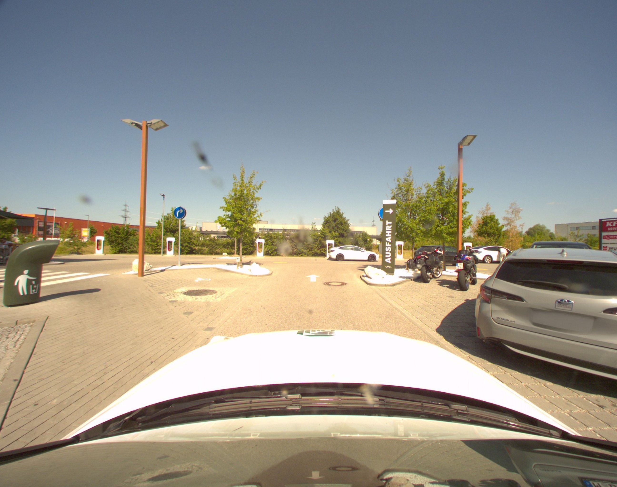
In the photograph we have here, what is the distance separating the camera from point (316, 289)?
23.0ft

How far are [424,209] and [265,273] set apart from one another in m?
7.74

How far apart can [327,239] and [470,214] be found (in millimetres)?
15455

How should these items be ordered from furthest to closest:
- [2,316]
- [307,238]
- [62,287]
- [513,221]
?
[513,221] → [307,238] → [62,287] → [2,316]

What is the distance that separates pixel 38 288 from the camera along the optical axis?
4.97 meters

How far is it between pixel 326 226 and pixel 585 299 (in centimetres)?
2619

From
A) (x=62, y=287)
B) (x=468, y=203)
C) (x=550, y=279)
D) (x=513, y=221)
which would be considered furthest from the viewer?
(x=513, y=221)

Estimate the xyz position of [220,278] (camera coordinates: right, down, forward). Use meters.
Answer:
(-3.65, 1.40, 9.08)

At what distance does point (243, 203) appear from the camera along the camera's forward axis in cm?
1081

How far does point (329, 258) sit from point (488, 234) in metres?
22.5

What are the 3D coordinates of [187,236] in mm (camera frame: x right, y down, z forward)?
(-13813, -596, 25415)

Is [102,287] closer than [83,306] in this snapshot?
No

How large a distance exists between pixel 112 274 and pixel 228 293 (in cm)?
610

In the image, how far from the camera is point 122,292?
6275 millimetres

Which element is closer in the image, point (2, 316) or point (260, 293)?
point (2, 316)

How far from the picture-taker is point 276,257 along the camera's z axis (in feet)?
75.1

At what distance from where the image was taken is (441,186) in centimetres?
1136

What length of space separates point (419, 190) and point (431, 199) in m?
1.35

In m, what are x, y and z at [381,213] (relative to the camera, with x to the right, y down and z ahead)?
(3.07, -1.27, 10.27)

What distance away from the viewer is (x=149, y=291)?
655 cm

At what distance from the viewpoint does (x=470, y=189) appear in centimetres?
1102

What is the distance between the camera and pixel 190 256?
23052 millimetres

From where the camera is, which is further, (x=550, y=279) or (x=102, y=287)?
(x=102, y=287)
